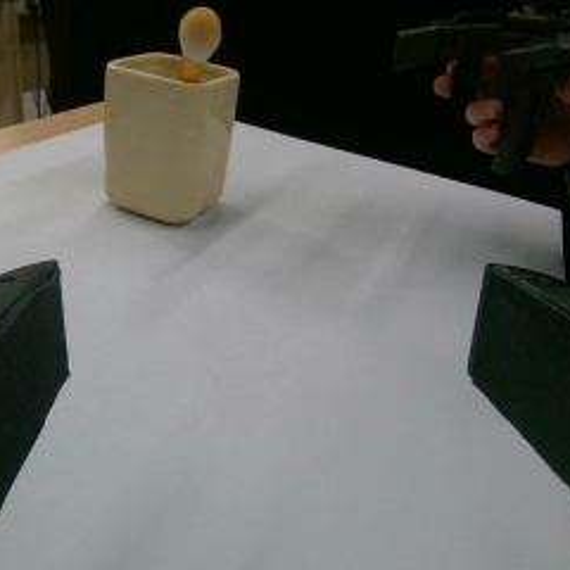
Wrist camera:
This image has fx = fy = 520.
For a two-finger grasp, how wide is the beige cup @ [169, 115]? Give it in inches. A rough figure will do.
4in
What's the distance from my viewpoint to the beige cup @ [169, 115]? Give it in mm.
359mm
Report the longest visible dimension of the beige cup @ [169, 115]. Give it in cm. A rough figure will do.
13cm
